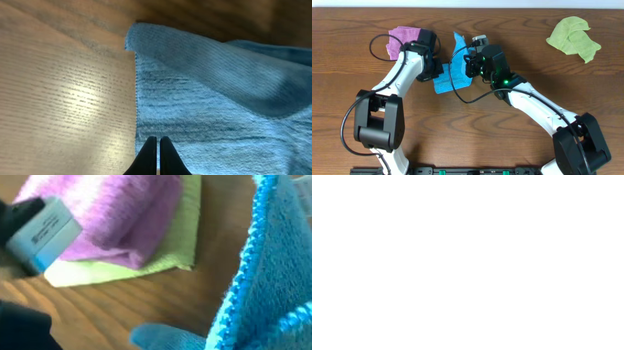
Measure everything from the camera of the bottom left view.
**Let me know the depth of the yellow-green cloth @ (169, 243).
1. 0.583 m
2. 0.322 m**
2

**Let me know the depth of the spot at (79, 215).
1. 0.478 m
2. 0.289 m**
2

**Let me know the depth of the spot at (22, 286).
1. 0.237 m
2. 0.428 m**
2

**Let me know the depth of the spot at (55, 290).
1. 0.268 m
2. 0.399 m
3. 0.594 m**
2

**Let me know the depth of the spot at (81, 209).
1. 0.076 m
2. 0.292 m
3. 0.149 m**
2

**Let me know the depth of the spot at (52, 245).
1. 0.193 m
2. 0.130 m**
1

